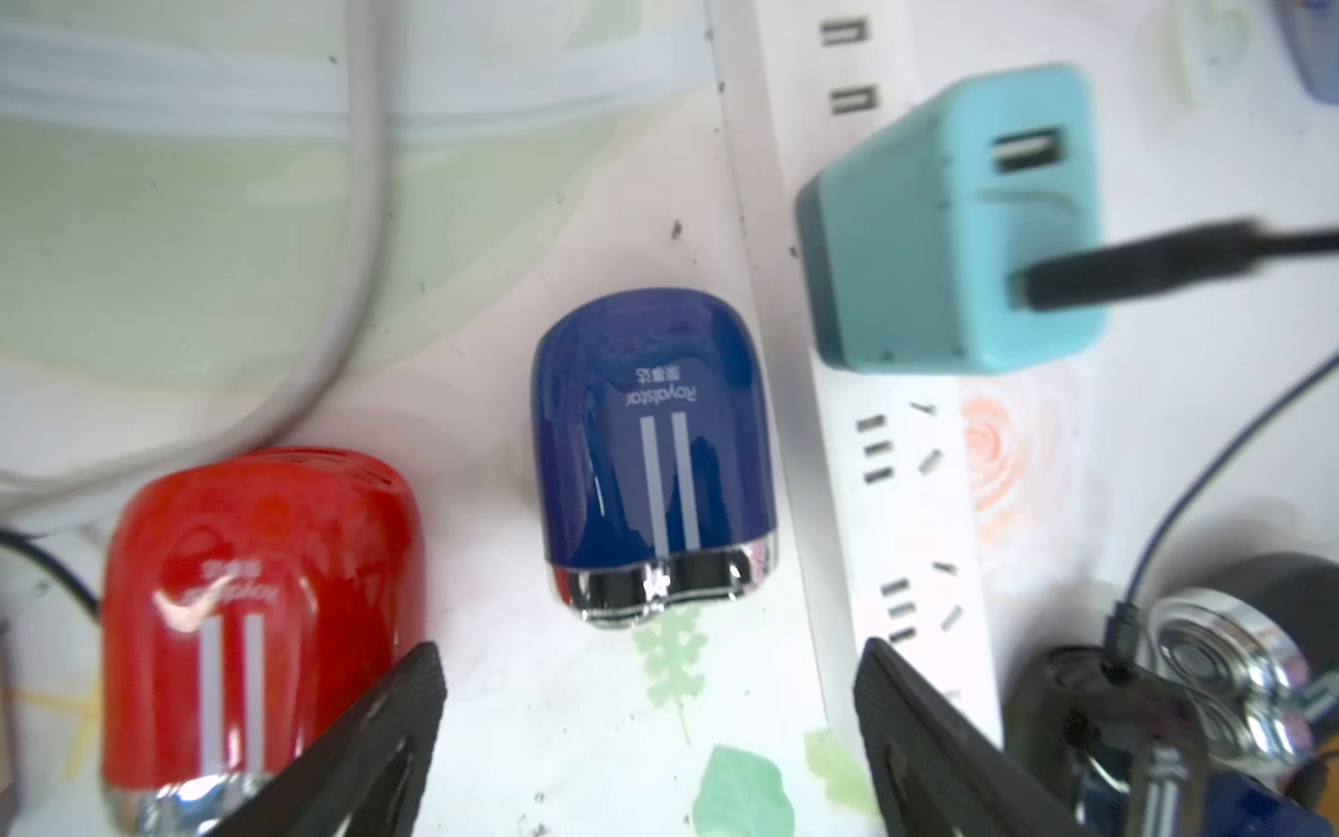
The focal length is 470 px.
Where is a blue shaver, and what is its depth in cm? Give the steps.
Location: (648, 408)
Opposite edges: (537, 467), (768, 442)
Apparent size = √((768 − 537)² + (467 − 442)²) = 232 px
True size ≈ 5.4 cm
Depth = focal length × true size / apparent size = 470 × 5.4 / 232 = 10.9 cm
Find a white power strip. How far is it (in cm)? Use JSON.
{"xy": [811, 59], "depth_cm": 11.0}
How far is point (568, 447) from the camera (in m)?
0.10
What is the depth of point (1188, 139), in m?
0.17
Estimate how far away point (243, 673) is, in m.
0.09
